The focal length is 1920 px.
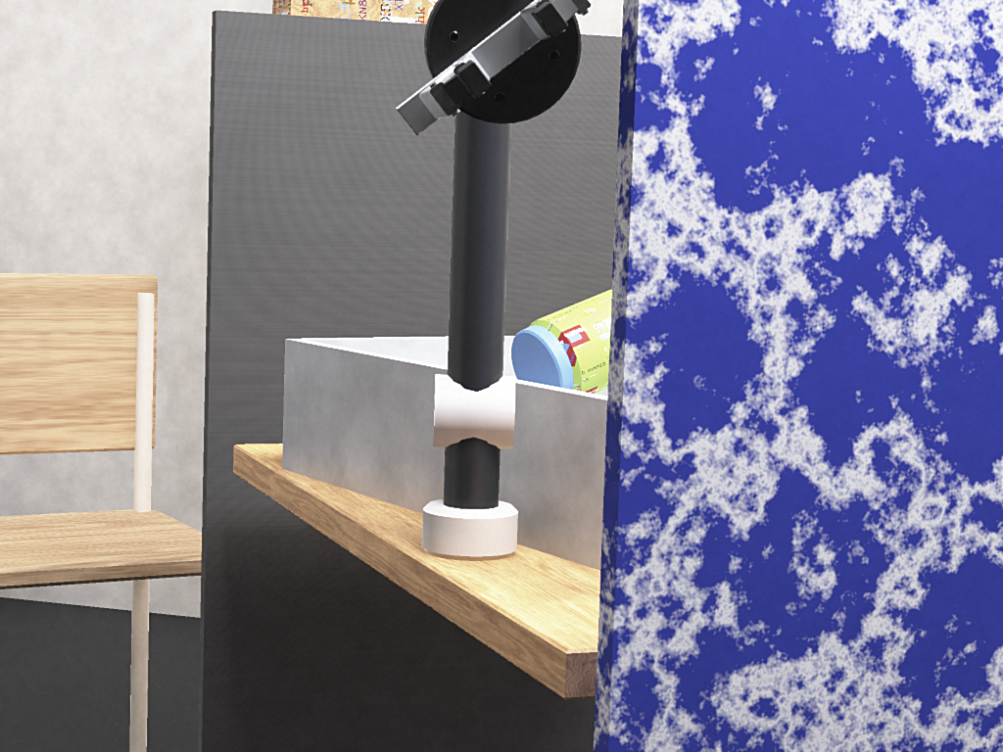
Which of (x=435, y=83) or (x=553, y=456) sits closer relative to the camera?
(x=435, y=83)

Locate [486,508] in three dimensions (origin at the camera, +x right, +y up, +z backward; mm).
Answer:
(-11, -95, -1370)

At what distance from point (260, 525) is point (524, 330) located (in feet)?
1.513

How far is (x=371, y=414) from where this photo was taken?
161.7 cm

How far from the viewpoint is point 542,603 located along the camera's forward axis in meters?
1.226

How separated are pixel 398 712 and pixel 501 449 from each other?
28.67 inches

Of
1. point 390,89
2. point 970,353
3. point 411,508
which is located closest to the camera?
point 970,353

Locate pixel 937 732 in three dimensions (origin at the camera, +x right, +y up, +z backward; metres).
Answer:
(0.249, -0.203, -1.095)

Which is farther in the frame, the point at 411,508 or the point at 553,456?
the point at 411,508

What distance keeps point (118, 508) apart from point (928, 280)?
3.619 meters

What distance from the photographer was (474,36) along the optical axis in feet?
3.121

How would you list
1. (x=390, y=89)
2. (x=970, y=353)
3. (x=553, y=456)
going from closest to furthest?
(x=970, y=353)
(x=553, y=456)
(x=390, y=89)

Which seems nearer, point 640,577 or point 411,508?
point 640,577

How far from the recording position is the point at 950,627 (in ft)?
3.577

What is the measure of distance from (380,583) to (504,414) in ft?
2.477

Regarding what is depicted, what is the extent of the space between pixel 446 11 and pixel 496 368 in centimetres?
45.2

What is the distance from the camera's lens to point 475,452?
4.470 ft

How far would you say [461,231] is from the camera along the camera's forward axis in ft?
4.442

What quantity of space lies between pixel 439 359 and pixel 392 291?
0.233m

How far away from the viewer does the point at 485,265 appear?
1352 millimetres

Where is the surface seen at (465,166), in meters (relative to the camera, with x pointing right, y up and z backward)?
(-0.025, 0.147, -1.350)

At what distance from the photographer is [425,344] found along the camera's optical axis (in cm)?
181.9

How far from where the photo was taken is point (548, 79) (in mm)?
958
